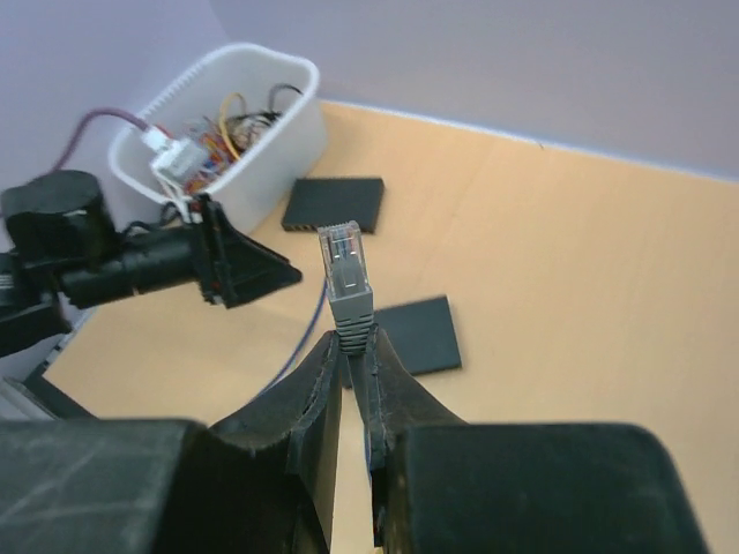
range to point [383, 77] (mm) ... 805
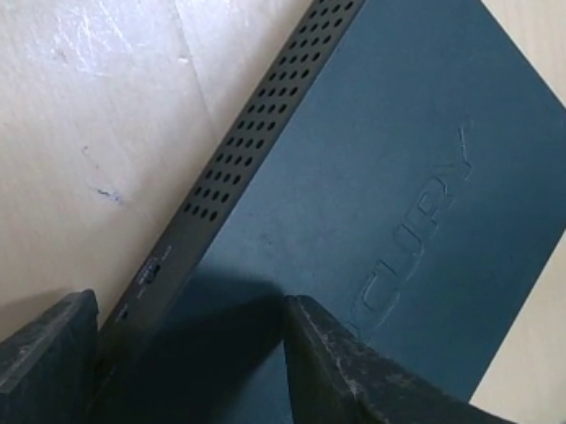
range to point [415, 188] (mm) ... 165
